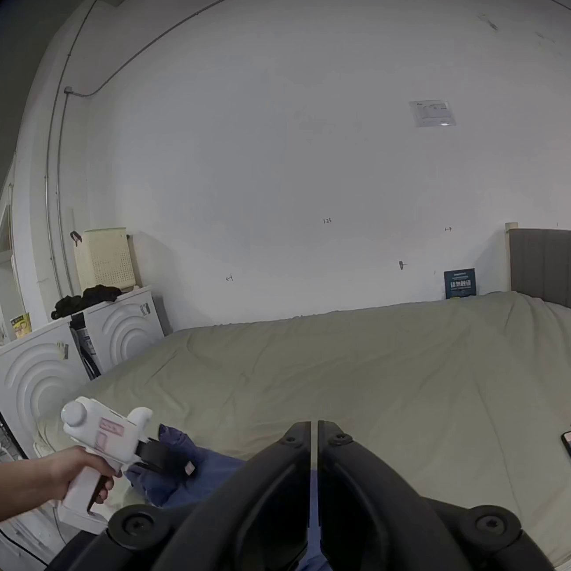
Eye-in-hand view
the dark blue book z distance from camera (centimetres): 115.8
